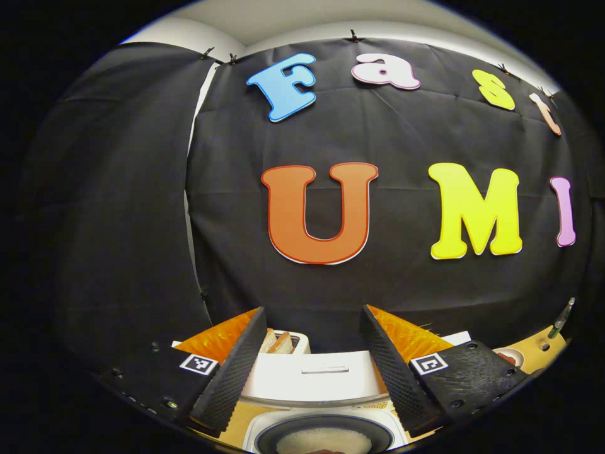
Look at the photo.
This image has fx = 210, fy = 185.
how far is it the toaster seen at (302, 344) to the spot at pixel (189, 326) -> 0.417 m
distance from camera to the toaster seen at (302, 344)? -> 0.376 m
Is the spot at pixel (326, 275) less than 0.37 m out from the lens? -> no
